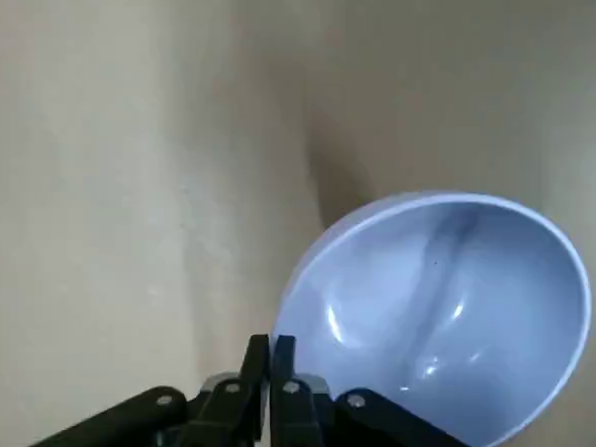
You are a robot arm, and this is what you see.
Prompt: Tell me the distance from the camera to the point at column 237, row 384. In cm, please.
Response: 11.0 cm

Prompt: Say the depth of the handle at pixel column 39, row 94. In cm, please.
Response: not in the image

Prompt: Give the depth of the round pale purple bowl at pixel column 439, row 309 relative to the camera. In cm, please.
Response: 17.0 cm

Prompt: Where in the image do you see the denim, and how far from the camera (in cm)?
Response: no denim visible

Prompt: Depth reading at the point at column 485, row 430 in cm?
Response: 15.3 cm

